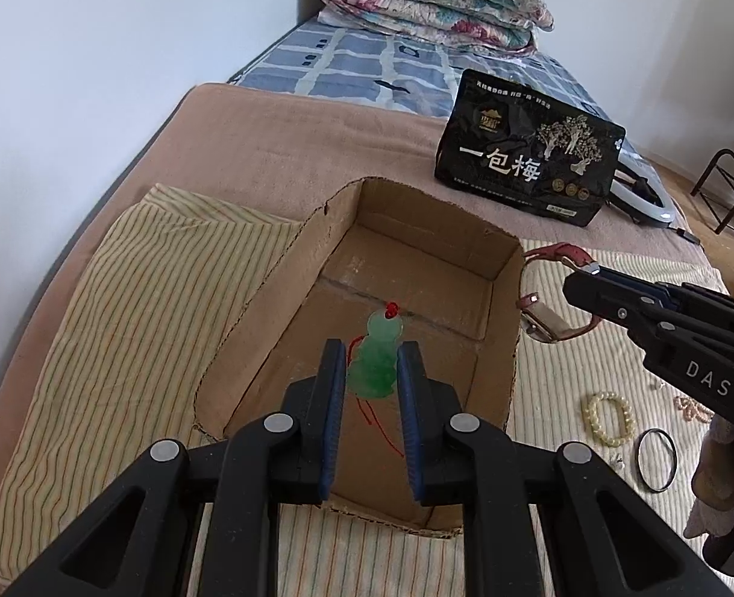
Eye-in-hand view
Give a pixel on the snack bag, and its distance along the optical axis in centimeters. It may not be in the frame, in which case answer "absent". <530, 155>, 40.8 cm
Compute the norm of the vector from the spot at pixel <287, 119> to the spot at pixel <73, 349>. About 41.5 cm.
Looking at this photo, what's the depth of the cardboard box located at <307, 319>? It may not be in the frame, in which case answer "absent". Somewhere near 30.0 cm.
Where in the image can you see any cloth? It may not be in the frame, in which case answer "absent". <126, 330>
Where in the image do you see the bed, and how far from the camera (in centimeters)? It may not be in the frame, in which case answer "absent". <307, 131>, 47.4 cm
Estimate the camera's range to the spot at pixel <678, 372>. Roughly 9.5 cm.
